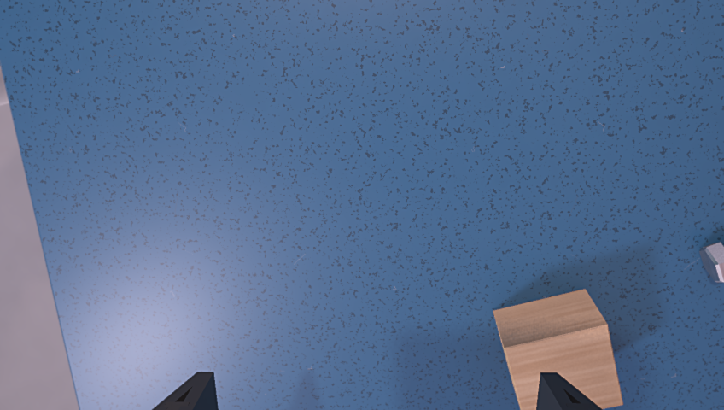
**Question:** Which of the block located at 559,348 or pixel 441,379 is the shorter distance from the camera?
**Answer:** block located at 559,348

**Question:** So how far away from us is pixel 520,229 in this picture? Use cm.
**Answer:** 25.2

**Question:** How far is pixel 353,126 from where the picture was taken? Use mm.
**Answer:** 240

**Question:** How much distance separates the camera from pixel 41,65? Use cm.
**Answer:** 23.9

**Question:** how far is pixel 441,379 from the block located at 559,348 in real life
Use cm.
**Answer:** 6.7

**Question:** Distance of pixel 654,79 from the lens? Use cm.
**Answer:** 22.7

